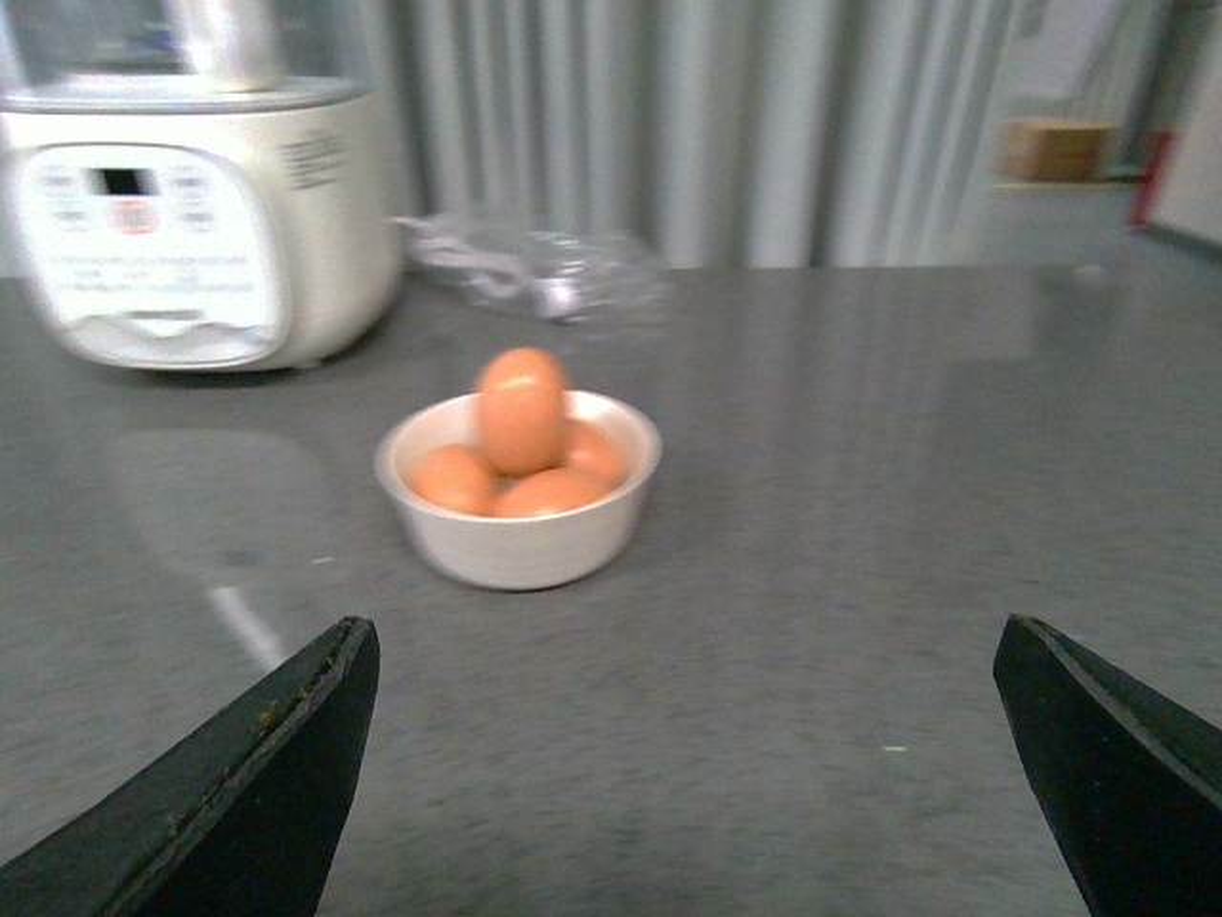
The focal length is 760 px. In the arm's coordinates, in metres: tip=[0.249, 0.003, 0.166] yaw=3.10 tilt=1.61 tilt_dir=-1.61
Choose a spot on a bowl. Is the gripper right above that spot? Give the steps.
Bowl: at (516, 545)
Where the gripper would land: below the image
Gap right in the image ≈ -0.048 m
Gap up in the image ≈ 0.169 m
Image right, in the arm's axes = (cos(yaw), sin(yaw)) = (cos(3.10), sin(3.10)) = (-0.999, 0.042)
Image up, in the arm's axes = (-sin(yaw), cos(yaw)) = (-0.042, -0.999)
Move = gap right * image right + gap up * image up = -0.048 * (-0.999, 0.042) + 0.169 * (-0.042, -0.999) = (0.041, -0.171) m
New position = tip + move = (0.249, 0.003) + (0.041, -0.171) = (0.290, -0.168) m
Length of the move = sqrt(0.041^2 + (-0.171)^2) = 0.176 m
Lined up (within 0.02 m)? 0.176 >= 0.02, so no
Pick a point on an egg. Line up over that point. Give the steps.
Egg: at (522, 407)
Where the gripper would land: below the image
Gap right in the image ≈ -0.048 m
Gap up in the image ≈ 0.214 m
Image right, in the arm's axes = (cos(yaw), sin(yaw)) = (cos(3.10), sin(3.10)) = (-0.999, 0.042)
Image up, in the arm's axes = (-sin(yaw), cos(yaw)) = (-0.042, -0.999)
Move = gap right * image right + gap up * image up = -0.048 * (-0.999, 0.042) + 0.214 * (-0.042, -0.999) = (0.039, -0.216) m
New position = tip + move = (0.249, 0.003) + (0.039, -0.216) = (0.288, -0.213) m
Length of the move = sqrt(0.039^2 + (-0.216)^2) = 0.219 m
Lined up before moving (within 0.02 m)? 0.219 >= 0.02, so no
